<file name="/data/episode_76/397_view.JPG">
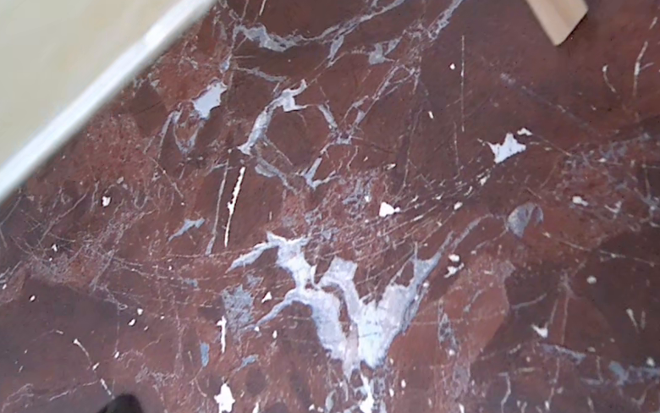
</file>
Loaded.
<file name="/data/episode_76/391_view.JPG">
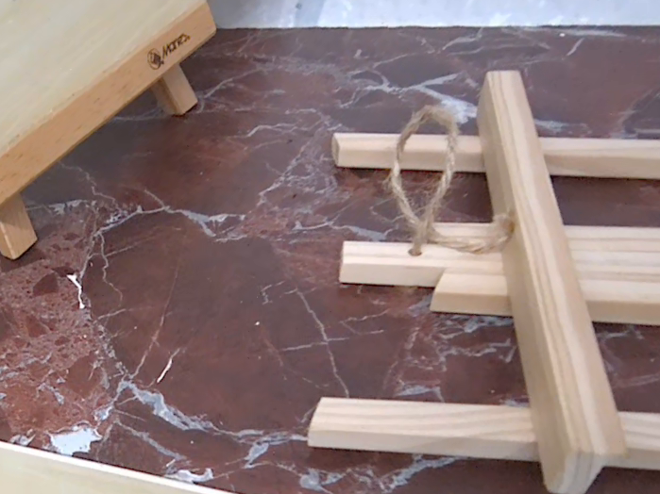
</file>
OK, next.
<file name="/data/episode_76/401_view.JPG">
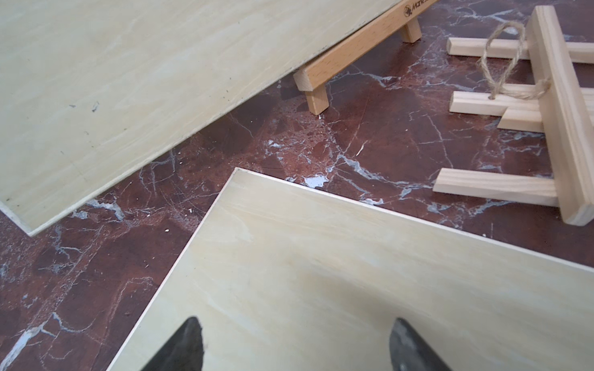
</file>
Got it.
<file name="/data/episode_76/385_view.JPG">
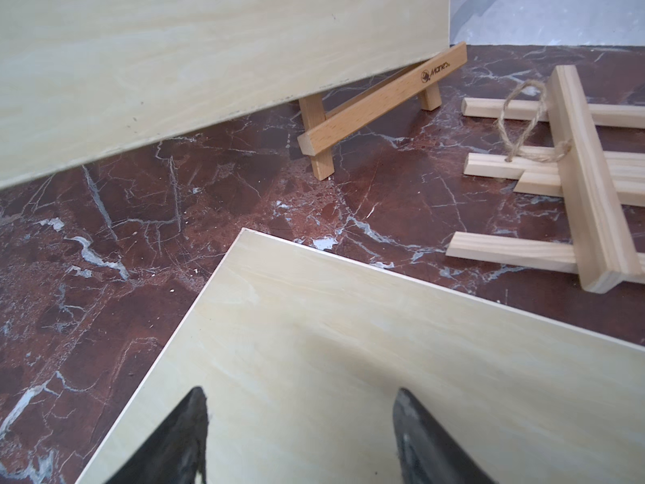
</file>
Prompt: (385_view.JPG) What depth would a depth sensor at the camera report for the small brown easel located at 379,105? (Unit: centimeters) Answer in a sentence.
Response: In camera coordinates, the small brown easel located at 379,105 has a depth of 26.2 centimetres.

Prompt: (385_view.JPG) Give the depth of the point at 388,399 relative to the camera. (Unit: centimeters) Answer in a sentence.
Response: The point at 388,399 lies at roughly 16.4 centimetres from the camera.

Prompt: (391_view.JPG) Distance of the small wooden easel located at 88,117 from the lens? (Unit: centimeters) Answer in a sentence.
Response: The estimated depth of the small wooden easel located at 88,117 from the camera is 34.0 centimetres.

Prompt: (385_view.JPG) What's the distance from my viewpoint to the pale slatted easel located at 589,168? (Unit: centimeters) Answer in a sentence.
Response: Measured from the camera, the pale slatted easel located at 589,168 is 20.6 centimetres away.

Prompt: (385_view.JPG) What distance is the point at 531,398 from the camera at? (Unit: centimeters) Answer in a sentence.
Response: The range from the camera to the point at 531,398 is 15.9 centimetres.

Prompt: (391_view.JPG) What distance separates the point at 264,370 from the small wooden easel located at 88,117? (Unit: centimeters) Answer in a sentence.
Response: The 3D distance between the point at 264,370 and the small wooden easel located at 88,117 comes to 16.6 centimetres.

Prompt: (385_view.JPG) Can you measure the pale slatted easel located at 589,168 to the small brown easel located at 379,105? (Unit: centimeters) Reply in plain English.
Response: Straight-line distance, the pale slatted easel located at 589,168 to the small brown easel located at 379,105: 15.8 centimetres.

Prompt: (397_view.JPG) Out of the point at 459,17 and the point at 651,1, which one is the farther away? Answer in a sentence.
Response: Seen from the camera, of the point at 459,17 and the point at 651,1 the further one is the point at 459,17.

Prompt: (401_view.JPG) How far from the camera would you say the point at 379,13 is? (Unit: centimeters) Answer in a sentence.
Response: Seen from the camera, the point at 379,13 lies at a depth of 26.1 centimetres.

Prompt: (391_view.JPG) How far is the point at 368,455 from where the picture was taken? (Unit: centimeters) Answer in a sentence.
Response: Looking through the camera, the point at 368,455 is about 25.6 centimetres away.

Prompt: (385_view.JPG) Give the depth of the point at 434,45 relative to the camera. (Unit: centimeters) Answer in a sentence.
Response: Relative to the camera, the point at 434,45 sits at a depth of 27.7 centimetres.

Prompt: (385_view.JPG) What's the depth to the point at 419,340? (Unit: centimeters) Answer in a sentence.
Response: In camera coordinates, the point at 419,340 has a depth of 18.2 centimetres.

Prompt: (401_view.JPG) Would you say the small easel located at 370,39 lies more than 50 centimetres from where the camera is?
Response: no

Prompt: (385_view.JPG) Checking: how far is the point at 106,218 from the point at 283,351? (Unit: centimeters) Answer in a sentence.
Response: The estimated distance from the point at 283,351 to the point at 106,218 is 27.4 centimetres.

